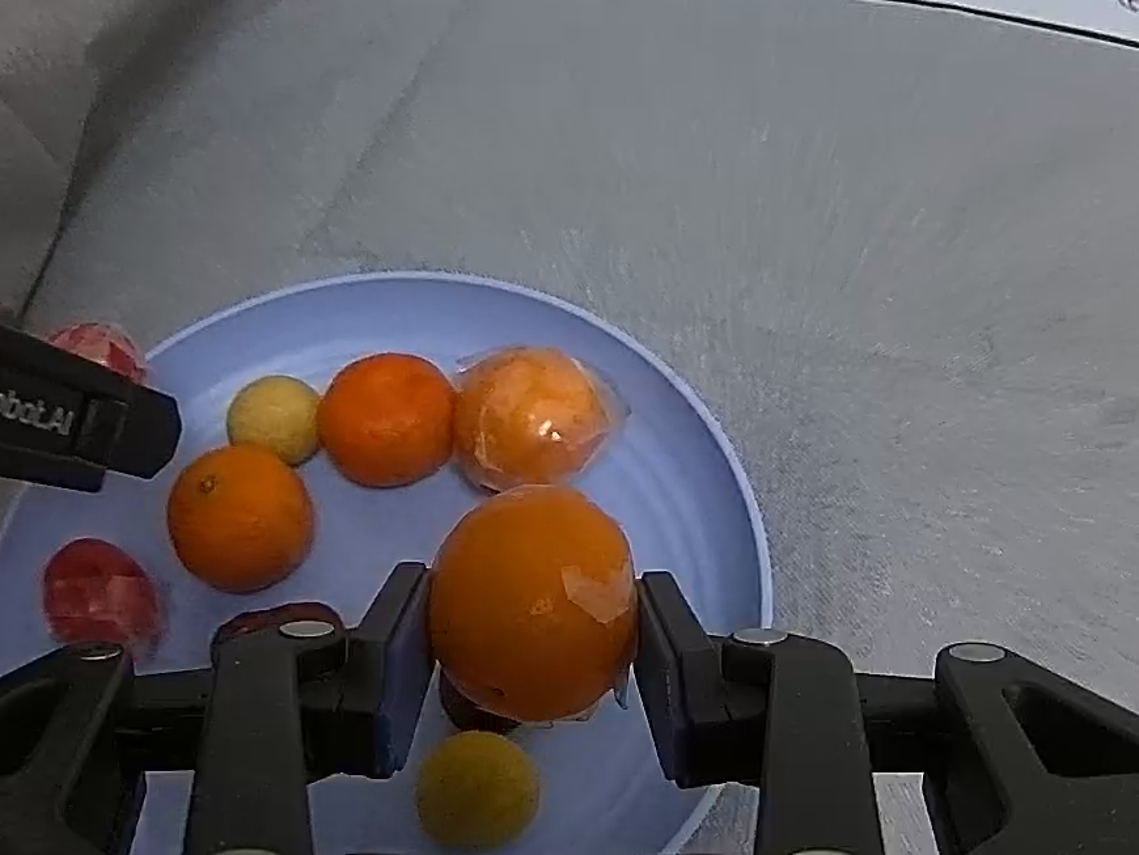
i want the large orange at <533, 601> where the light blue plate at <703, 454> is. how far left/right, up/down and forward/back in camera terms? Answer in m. Right by 0.041 m / up by 0.009 m / forward by 0.112 m.
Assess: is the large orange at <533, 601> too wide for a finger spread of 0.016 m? Yes.
